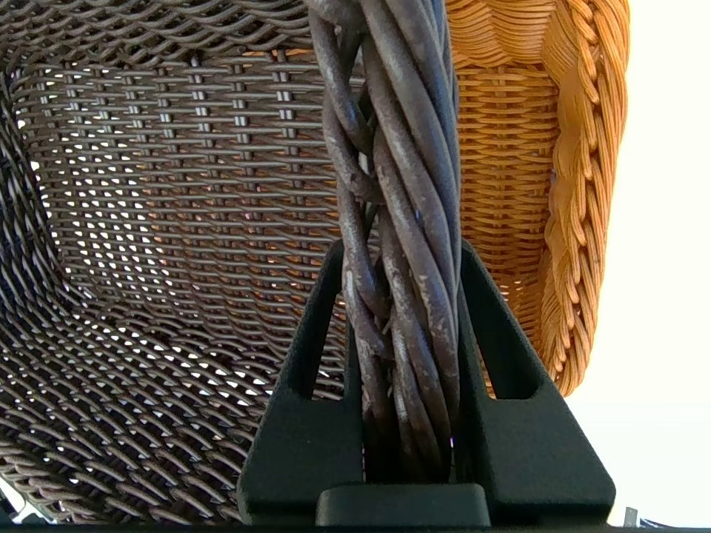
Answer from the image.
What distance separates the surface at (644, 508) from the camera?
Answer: 32.1 cm
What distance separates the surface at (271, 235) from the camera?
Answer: 22.5 cm
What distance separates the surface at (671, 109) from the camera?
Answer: 24.2 cm
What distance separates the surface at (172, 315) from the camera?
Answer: 26.1 cm
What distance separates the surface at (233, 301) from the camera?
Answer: 24.4 cm
